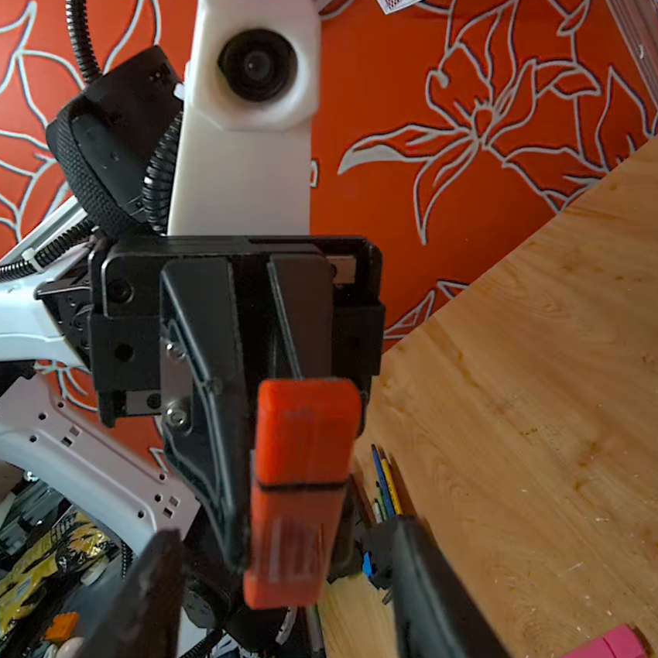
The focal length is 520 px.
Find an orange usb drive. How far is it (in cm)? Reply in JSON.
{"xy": [308, 409], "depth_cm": 11.8}
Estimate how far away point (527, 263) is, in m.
0.700
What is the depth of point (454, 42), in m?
0.719
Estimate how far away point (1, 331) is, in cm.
38.2
